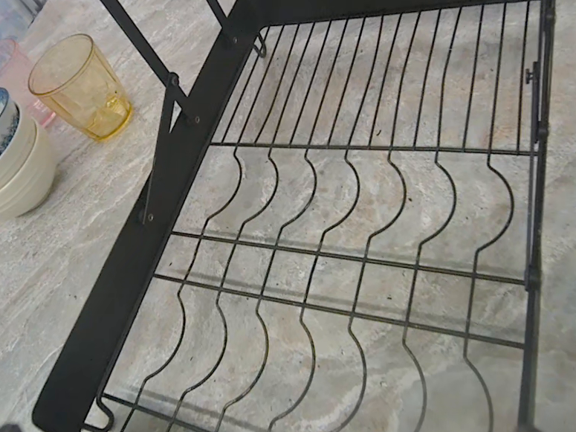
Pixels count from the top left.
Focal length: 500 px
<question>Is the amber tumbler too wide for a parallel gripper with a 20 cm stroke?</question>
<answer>no</answer>
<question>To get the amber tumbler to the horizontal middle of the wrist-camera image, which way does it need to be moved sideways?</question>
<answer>right</answer>
